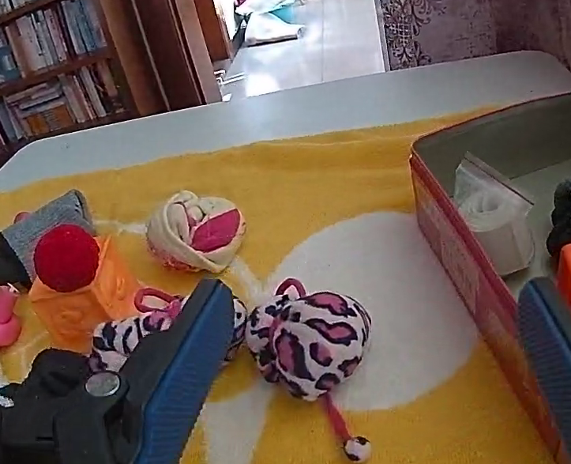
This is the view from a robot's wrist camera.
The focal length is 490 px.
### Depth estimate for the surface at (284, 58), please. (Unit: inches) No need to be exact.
108in or so.

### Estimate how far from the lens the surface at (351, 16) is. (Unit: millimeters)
3114mm from the camera.

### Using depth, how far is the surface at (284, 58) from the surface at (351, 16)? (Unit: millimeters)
746mm

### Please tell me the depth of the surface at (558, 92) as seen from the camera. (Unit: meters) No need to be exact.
I'd say 0.42m.

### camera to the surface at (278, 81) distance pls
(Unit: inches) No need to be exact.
96in.

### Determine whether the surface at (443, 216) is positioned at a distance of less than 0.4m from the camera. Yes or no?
Yes

